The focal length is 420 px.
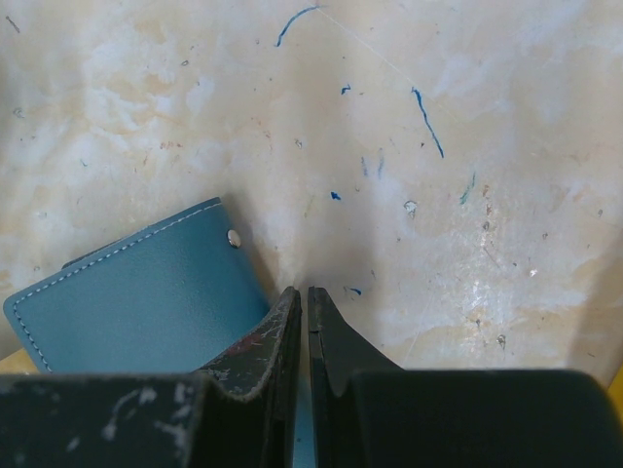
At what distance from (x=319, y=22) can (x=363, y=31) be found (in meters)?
0.015

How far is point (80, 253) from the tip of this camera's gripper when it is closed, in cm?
9.0

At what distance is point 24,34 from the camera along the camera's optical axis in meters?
0.153

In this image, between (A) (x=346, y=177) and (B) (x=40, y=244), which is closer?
(A) (x=346, y=177)

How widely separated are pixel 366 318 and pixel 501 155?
0.235 feet

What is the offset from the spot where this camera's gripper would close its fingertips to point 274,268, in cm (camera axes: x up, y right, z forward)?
(0.9, -1.1, 0.4)

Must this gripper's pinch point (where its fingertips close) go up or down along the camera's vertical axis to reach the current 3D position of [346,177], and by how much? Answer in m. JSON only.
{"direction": "up", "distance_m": 0.041}

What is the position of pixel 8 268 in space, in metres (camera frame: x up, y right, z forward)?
(-0.014, -0.122, 0.170)

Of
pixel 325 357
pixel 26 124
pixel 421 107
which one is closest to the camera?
pixel 325 357

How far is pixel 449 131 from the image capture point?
0.451 ft

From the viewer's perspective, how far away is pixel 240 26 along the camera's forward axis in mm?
142

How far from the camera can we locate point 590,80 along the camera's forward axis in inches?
5.08

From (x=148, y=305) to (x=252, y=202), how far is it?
50 millimetres

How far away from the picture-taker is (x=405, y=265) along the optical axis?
0.480 feet

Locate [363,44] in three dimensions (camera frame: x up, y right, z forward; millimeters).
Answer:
(62, 17, 137)

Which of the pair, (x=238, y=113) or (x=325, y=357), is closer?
(x=325, y=357)

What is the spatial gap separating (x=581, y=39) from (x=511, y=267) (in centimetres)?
7.4

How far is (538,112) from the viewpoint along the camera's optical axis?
133 millimetres

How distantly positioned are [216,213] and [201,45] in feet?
0.190

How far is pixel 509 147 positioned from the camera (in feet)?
0.445

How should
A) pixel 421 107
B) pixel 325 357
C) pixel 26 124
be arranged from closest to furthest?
pixel 325 357 → pixel 421 107 → pixel 26 124

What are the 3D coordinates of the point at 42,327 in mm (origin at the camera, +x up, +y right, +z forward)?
(-32, -92, 143)

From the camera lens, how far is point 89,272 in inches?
5.54

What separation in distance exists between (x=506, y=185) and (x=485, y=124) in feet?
0.070

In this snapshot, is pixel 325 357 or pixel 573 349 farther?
pixel 573 349

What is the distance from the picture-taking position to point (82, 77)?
0.501 ft

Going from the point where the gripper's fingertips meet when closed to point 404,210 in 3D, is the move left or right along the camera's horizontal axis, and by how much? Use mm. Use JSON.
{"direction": "right", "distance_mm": 34}
